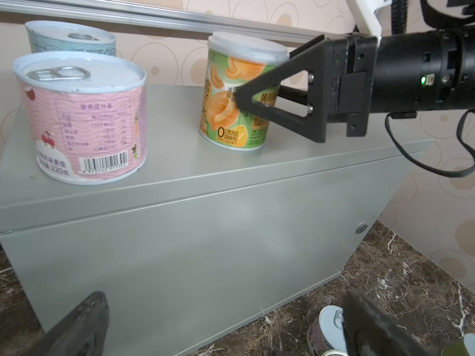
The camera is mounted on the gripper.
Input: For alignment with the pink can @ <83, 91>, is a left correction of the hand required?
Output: yes
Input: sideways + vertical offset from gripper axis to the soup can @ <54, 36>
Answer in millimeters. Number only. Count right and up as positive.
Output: [-144, 92]
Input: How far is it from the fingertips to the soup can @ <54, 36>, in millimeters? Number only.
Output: 241
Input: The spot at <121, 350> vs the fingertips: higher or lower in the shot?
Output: lower
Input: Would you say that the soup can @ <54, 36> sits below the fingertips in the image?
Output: no
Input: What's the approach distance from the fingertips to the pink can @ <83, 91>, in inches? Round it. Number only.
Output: 3
